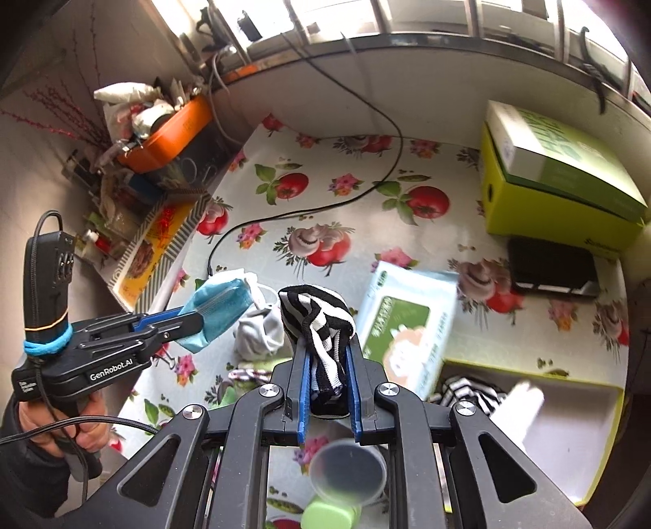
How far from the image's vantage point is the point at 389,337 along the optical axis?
21.0 cm

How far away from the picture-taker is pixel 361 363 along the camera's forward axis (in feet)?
0.30

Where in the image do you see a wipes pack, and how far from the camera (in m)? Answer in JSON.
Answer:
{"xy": [407, 326], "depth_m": 0.209}

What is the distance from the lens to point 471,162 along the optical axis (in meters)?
0.35

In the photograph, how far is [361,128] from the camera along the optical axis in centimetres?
42.6

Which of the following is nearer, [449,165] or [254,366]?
[254,366]

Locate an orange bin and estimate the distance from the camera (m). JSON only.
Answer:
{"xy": [171, 138], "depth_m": 0.394}

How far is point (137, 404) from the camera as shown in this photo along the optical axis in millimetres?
321

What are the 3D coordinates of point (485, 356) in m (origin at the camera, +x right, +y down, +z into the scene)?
(0.178, 0.089, 0.226)

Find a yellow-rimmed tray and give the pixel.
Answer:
(570,387)

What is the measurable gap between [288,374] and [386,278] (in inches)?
6.91

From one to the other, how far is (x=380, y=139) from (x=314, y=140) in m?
0.15

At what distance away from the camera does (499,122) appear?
0.20 metres

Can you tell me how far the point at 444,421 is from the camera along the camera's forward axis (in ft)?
0.21

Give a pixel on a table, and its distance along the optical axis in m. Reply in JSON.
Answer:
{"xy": [358, 244], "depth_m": 0.342}

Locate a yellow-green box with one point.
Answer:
(558, 195)

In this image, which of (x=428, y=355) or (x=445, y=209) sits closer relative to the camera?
(x=428, y=355)

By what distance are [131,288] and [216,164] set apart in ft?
1.27

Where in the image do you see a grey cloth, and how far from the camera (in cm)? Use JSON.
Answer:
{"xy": [261, 334], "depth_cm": 26.6}

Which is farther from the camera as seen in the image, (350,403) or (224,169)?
(224,169)

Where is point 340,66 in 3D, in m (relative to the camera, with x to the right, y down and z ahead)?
(0.026, -0.353, 0.311)

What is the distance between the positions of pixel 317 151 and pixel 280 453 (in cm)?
52.5

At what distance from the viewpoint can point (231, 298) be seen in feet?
0.62
